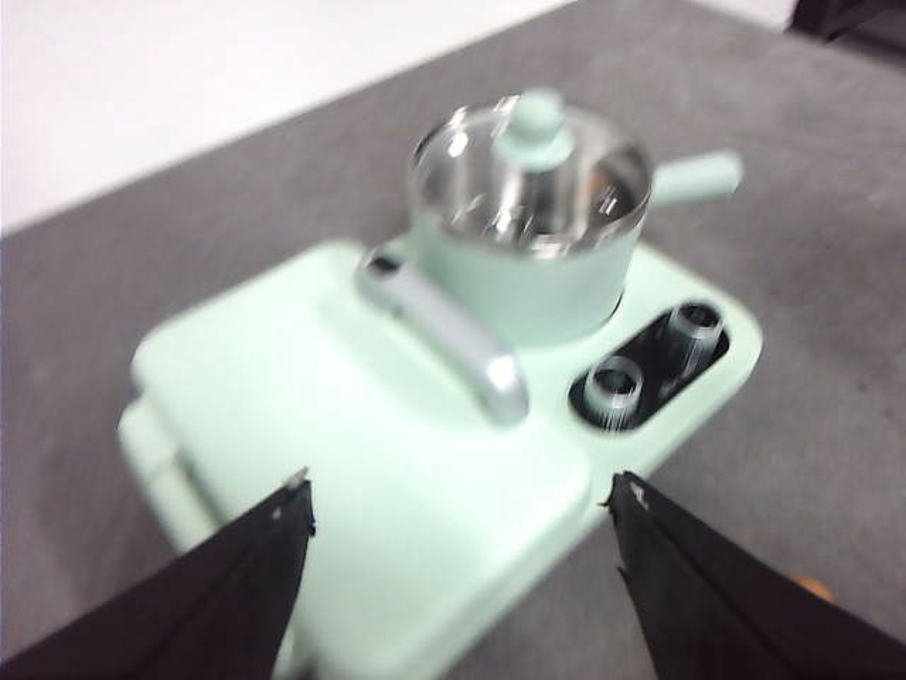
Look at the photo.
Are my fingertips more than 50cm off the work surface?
no
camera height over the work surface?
38.4cm
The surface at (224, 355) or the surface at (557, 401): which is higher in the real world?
the surface at (224, 355)
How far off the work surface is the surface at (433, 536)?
8.8cm
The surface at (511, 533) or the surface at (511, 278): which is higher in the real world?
the surface at (511, 278)
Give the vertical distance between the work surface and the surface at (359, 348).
8.9cm
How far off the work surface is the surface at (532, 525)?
8.6cm
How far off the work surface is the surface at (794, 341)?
0.0cm
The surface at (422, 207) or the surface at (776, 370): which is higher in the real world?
the surface at (422, 207)
